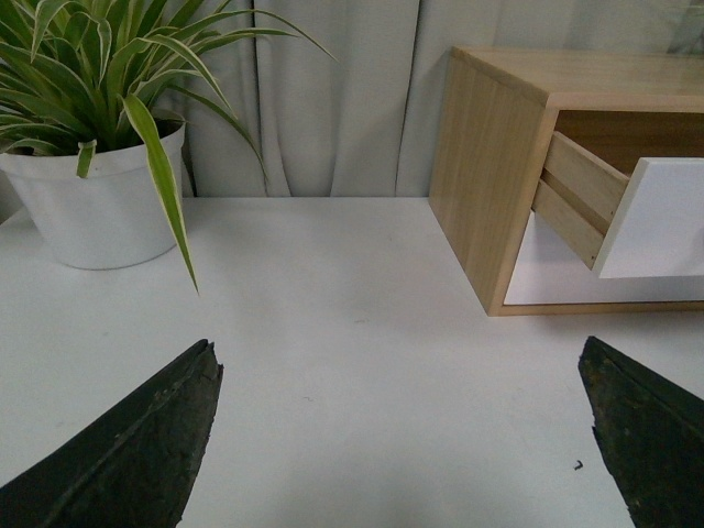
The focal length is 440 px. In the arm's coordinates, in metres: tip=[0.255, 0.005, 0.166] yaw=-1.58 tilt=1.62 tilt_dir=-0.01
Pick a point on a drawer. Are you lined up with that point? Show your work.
Drawer: pixel (631, 219)
Going straight down, the gripper lands: below the picture
Offset right in the picture ≈ 0.159 m
Offset up in the picture ≈ 0.163 m
Picture right, in the arm's axes = (cos(yaw), sin(yaw)) = (cos(-1.58), sin(-1.58)) = (-0.009, -1.000)
Picture up, in the arm's axes = (-sin(yaw), cos(yaw)) = (1.000, -0.009)
Move = offset right * picture right + offset up * picture up = 0.159 * (-0.009, -1.000) + 0.163 * (1.000, -0.009) = (0.162, -0.160) m
New position = tip + move = (0.255, 0.005) + (0.162, -0.160) = (0.417, -0.155) m
Distance to move = sqrt(0.162^2 + (-0.160)^2) = 0.228 m
Lined up (within 0.02 m)? 0.228 >= 0.02, so no
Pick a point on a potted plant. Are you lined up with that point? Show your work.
Potted plant: pixel (89, 66)
Going straight down, the gripper lands: below the picture
Offset right in the picture ≈ -0.217 m
Offset up in the picture ≈ 0.292 m
Picture right, in the arm's axes = (cos(yaw), sin(yaw)) = (cos(-1.58), sin(-1.58)) = (-0.009, -1.000)
Picture up, in the arm's axes = (-sin(yaw), cos(yaw)) = (1.000, -0.009)
Move = offset right * picture right + offset up * picture up = -0.217 * (-0.009, -1.000) + 0.292 * (1.000, -0.009) = (0.294, 0.214) m
New position = tip + move = (0.255, 0.005) + (0.294, 0.214) = (0.549, 0.219) m
Distance to move = sqrt(0.294^2 + 0.214^2) = 0.364 m
Lined up (within 0.02 m)? 0.364 >= 0.02, so no
